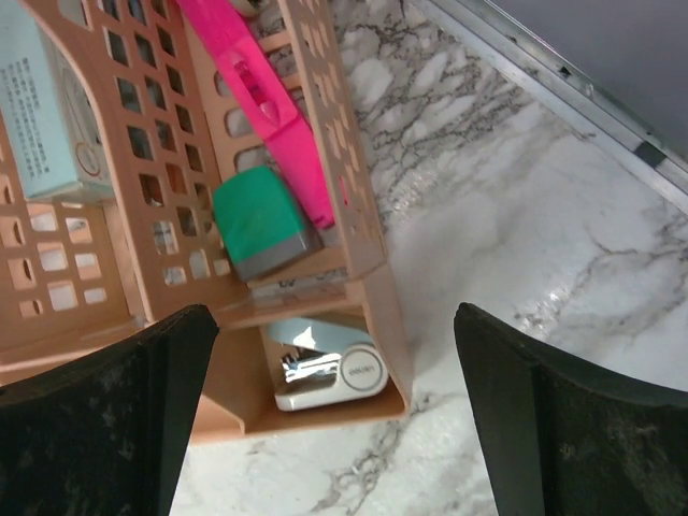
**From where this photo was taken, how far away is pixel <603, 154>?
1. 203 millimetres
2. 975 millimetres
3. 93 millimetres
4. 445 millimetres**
1

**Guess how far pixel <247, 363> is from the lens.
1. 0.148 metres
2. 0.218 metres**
2

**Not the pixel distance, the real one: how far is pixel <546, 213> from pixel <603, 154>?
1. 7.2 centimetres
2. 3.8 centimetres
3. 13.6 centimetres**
2

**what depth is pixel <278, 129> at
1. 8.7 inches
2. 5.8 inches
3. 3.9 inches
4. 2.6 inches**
1

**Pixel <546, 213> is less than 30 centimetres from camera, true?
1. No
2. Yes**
2

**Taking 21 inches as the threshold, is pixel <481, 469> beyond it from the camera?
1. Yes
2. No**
2

